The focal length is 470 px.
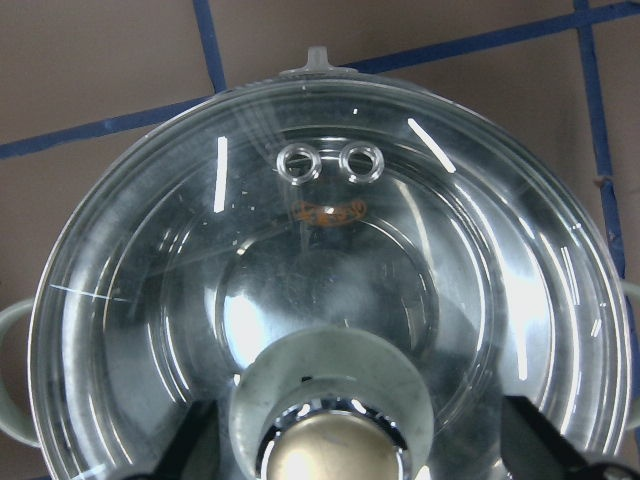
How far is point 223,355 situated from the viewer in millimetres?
257

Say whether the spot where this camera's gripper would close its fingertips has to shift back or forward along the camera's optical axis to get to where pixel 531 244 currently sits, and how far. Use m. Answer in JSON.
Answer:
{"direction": "forward", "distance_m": 0.037}

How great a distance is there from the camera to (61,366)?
0.190 meters

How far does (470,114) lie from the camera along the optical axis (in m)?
0.178

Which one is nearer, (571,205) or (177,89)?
(571,205)

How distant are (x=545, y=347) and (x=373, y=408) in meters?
0.110

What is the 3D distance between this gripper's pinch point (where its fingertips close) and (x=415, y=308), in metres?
0.108

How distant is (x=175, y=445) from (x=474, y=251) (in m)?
0.166

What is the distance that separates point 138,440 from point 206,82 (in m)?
0.216

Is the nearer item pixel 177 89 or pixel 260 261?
pixel 260 261

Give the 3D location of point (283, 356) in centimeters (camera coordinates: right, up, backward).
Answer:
(-1.3, -3.9, -15.6)

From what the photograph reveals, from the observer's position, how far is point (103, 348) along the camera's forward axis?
0.662 feet

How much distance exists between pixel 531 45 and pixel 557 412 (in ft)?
0.744

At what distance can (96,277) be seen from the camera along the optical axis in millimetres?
192

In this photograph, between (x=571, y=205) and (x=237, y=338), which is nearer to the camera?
(x=571, y=205)

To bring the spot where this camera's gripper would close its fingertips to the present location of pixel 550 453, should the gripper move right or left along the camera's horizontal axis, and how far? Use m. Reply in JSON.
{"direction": "right", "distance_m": 0.044}

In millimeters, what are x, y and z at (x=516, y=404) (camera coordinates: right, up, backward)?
(57, -48, -136)

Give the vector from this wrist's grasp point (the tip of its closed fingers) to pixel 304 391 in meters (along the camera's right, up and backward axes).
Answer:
(-0.017, 0.011, 0.018)

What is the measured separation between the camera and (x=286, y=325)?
0.257m

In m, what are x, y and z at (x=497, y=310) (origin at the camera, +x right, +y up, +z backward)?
(0.088, -0.035, -0.233)

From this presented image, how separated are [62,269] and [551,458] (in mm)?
178

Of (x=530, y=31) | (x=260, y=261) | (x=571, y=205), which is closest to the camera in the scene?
(x=571, y=205)

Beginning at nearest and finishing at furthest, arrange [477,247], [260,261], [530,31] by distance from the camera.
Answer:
[477,247] → [260,261] → [530,31]

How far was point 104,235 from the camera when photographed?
18.8 centimetres

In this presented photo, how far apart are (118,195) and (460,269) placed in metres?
0.167

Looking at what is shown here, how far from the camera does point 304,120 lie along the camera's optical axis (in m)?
0.189

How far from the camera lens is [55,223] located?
31.7 centimetres
